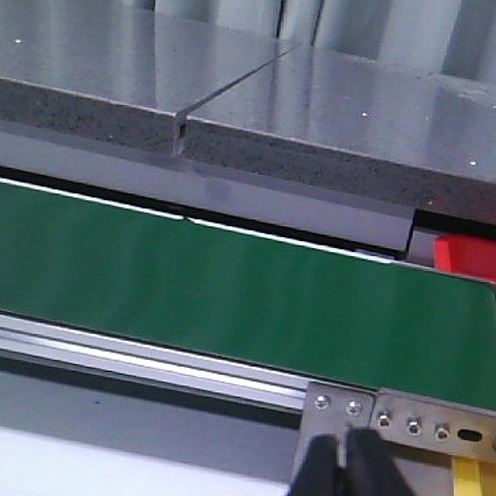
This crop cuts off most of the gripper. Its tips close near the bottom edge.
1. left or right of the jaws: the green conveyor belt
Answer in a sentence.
Pretty sure it's left.
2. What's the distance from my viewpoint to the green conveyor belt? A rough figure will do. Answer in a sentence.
I'd estimate 385 mm.
